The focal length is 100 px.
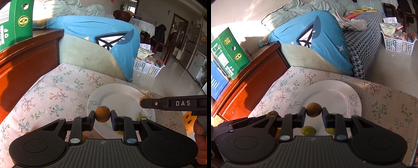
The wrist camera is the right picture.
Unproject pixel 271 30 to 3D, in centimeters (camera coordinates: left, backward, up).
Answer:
(29.0, -53.7, 39.3)

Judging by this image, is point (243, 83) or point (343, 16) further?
point (343, 16)

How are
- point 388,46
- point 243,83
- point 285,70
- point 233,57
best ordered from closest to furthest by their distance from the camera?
point 233,57 → point 243,83 → point 285,70 → point 388,46

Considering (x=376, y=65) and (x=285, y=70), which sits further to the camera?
(x=376, y=65)

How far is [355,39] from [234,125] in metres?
0.537

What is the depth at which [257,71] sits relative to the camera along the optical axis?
380mm

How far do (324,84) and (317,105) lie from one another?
16.3 centimetres

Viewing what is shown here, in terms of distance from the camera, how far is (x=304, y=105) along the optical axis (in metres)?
0.288

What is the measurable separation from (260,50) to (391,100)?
597mm

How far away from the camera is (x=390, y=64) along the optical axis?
66.6cm

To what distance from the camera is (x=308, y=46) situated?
11.74 inches

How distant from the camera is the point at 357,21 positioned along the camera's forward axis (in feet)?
1.300

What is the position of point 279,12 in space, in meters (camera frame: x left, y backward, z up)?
(0.256, -0.534, 0.559)

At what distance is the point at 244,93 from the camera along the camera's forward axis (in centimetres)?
35.8

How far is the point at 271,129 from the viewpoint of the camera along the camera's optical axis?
68mm

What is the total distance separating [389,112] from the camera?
0.559 ft

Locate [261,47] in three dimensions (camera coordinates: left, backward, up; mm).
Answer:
(347, -543, 263)

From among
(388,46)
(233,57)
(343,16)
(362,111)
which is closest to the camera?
(362,111)

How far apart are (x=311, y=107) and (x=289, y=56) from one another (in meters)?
0.366

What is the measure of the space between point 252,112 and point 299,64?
0.323 metres

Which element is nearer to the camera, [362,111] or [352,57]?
[362,111]

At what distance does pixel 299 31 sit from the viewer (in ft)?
0.905

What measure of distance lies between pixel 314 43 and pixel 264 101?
321 mm
